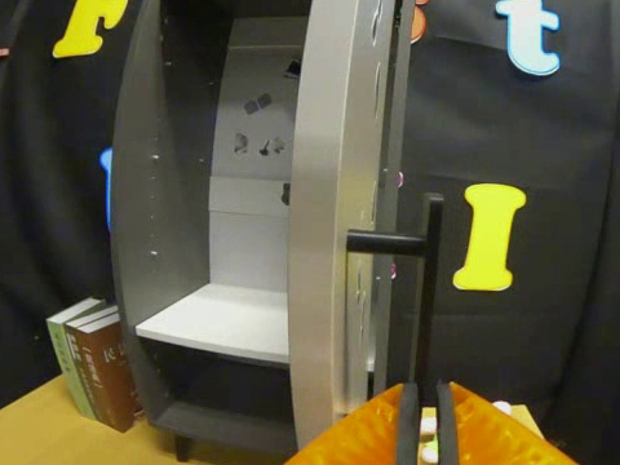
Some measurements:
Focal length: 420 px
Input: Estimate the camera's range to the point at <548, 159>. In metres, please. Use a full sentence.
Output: The distance from the camera to the point at <548, 159> is 0.902 meters.
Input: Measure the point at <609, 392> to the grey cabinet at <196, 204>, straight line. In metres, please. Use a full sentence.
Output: Between the point at <609, 392> and the grey cabinet at <196, 204>, the distance is 1.202 meters.
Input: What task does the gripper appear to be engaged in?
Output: It appears to be opening or closing a cabinet door by its handle.
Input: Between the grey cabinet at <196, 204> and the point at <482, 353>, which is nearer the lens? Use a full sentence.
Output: Of the point at <482, 353> and the grey cabinet at <196, 204>, nearest the camera position is the grey cabinet at <196, 204>.
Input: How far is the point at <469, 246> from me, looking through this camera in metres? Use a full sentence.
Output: In this image, the depth of the point at <469, 246> is roughly 0.974 meters.
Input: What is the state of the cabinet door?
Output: Open
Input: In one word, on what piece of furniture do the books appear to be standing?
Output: Table
